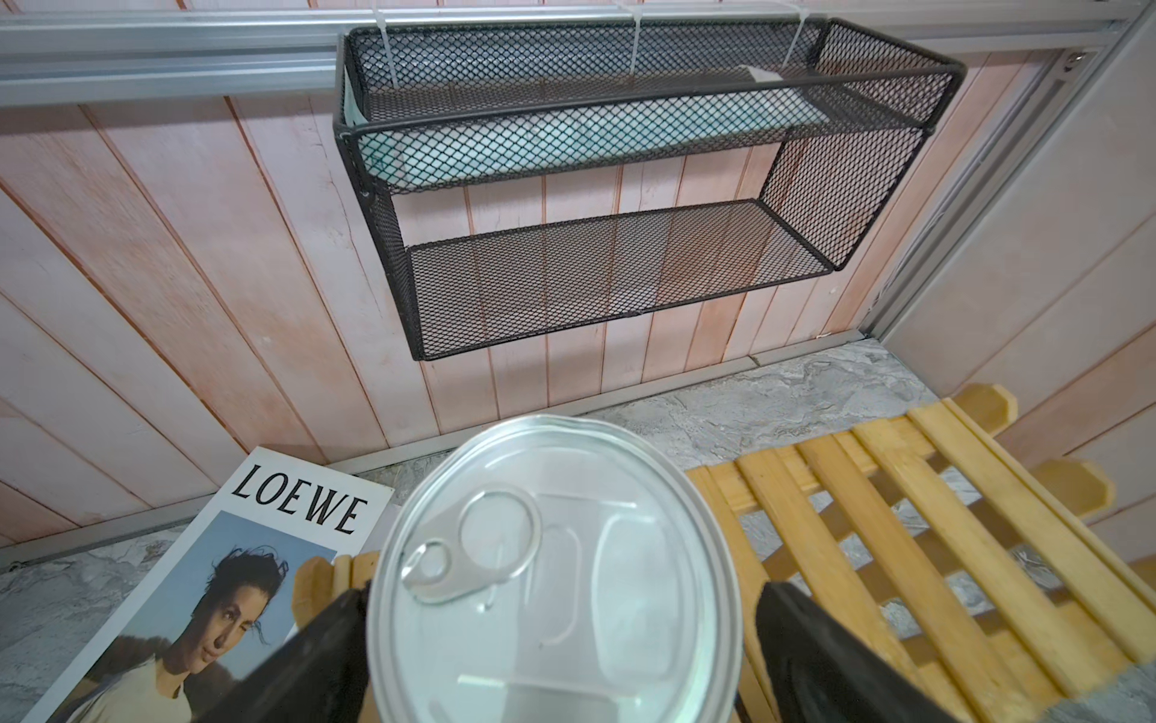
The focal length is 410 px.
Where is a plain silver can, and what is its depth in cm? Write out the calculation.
Location: (572, 531)
Edge pixels: (378, 569), (733, 569)
Apparent size = 733 - 378 = 355 px
Actual size ≈ 7.7 cm
Depth = focal length × actual size / apparent size = 410 × 7.7 / 355 = 8.9 cm
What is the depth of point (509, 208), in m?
0.345
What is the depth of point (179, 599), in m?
0.345
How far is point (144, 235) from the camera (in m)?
0.287
